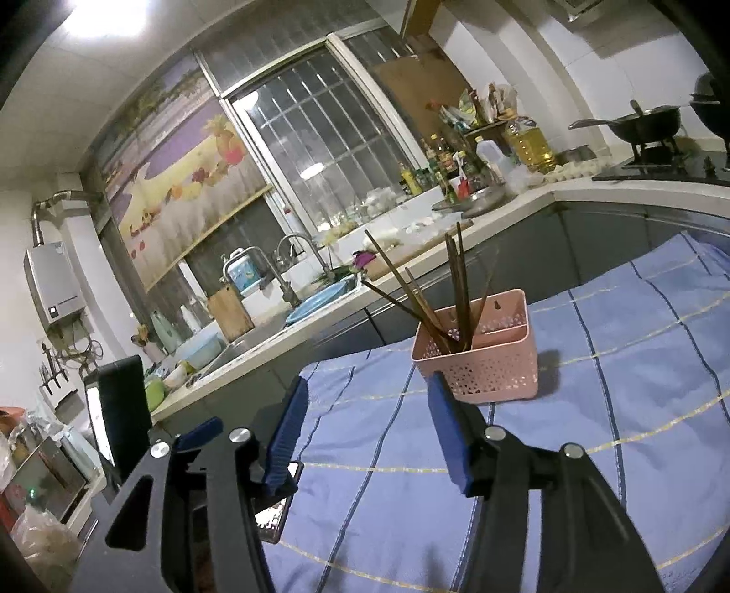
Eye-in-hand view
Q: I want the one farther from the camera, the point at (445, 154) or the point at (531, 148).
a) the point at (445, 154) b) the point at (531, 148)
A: a
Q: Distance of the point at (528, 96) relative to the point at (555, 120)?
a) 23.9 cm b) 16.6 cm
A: b
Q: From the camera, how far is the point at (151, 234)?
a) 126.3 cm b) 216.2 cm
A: a
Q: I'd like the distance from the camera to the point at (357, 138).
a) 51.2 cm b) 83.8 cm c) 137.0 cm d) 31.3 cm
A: c
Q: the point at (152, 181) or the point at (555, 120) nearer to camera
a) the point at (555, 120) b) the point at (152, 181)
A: a
